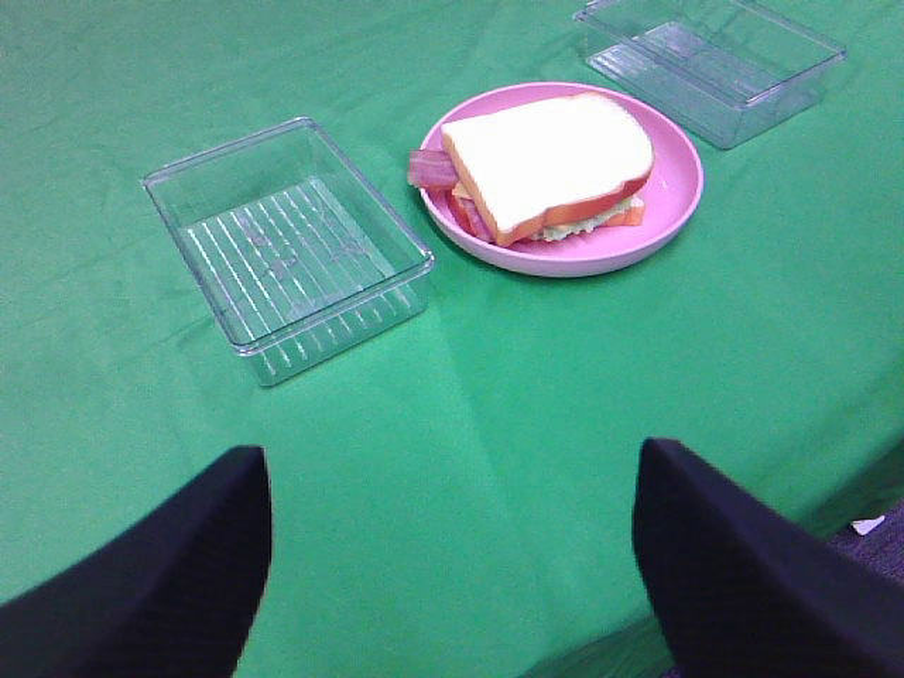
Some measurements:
Looking at the image, is the white bread slice located at (544, 163) situated on the gripper's left or right?
a. left b. right
=> b
How far ahead of the fingertips, along the gripper's axis, is the white bread slice located at (544, 163)?
a. 393 millimetres b. 3922 millimetres c. 1821 millimetres d. 846 millimetres
=> a
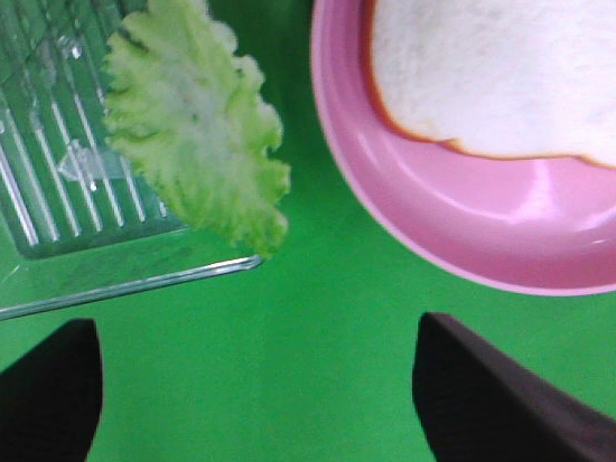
Looking at the image, is the white bread slice located at (490, 62) situated on the gripper's left or right?
a. left b. right
=> b
How far ahead of the fingertips, along the gripper's axis, is the white bread slice located at (490, 62)?
a. 226 millimetres b. 66 millimetres c. 122 millimetres d. 418 millimetres
=> c
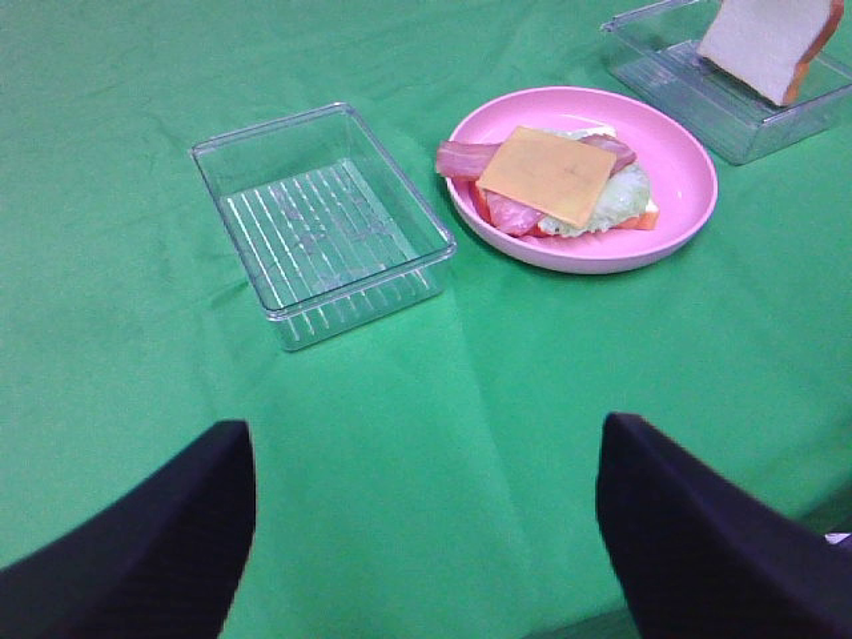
Looking at the image, is the yellow cheese square located at (554, 173) situated on the gripper's left or right?
a. left b. right
=> b
How far ahead of the fingertips, along the gripper's axis, is the yellow cheese square located at (554, 173)?
a. 388 millimetres b. 90 millimetres c. 187 millimetres d. 805 millimetres
=> a
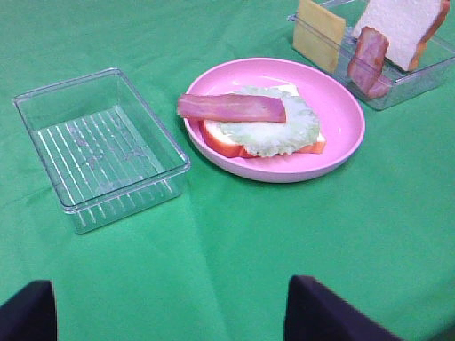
Looking at the image, is the pink bacon strip located at (230, 107) situated on the gripper's left or right?
a. right b. left
=> a
How far ahead of the fingertips, along the gripper's axis, is the pink bacon strip located at (230, 107)?
a. 411 millimetres b. 603 millimetres
=> a
